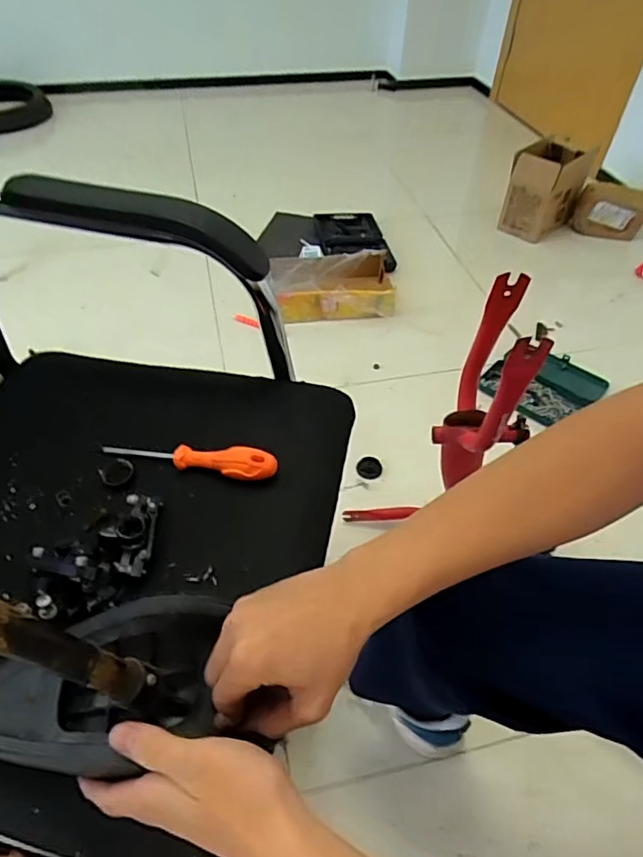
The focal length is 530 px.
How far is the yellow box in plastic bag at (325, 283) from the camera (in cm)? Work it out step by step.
Opposite edges: (273, 292), (392, 283)
Real size across the line of sight ≈ 34.6 cm
Size in the image = √((392 - 273)² + (292 - 283)²) = 119 px
Distance from the camera = focal length · real size / size in the image = 530 · 34.6 / 119 = 154.1 cm
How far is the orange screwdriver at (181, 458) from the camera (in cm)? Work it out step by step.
Opposite edges: (103, 454), (275, 457)
Real size across the line of sight ≈ 17.9 cm
Size in the image = √((275 - 103)² + (457 - 454)²) = 172 px
Distance from the camera = focal length · real size / size in the image = 530 · 17.9 / 172 = 55.2 cm
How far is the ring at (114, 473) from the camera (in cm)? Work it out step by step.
Opposite edges: (97, 473), (134, 473)
Real size across the line of sight ≈ 3.8 cm
Size in the image = 134 - 97 = 37 px
Distance from the camera = focal length · real size / size in the image = 530 · 3.8 / 37 = 54.4 cm
